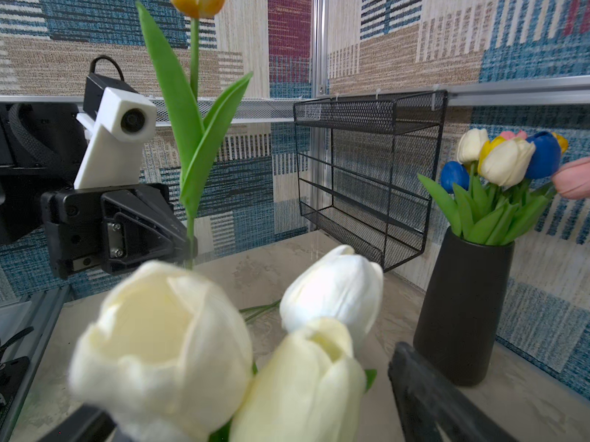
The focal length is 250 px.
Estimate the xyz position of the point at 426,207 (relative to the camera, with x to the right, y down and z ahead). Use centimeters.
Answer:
(27.2, -2.6, 54.1)

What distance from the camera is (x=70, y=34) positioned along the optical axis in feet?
1.513

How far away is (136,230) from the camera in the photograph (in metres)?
0.199

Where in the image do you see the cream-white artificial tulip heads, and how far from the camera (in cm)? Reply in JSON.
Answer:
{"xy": [162, 344], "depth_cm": 4.4}

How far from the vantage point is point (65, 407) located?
344mm

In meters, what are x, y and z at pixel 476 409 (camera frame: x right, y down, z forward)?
(0.045, 0.044, 0.066)

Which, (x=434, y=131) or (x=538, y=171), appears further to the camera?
(x=434, y=131)

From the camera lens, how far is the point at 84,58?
482 mm

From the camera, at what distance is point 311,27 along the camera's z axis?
70.3 cm

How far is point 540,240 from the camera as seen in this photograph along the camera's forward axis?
1.369 ft

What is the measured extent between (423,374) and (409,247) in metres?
0.555

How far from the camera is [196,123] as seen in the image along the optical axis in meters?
0.153

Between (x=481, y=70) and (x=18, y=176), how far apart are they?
2.065ft

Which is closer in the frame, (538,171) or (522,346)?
(538,171)

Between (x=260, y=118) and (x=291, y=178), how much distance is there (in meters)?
0.219

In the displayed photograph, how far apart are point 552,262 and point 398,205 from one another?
0.863 ft

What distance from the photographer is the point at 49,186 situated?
0.734 feet

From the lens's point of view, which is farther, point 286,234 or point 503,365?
point 286,234
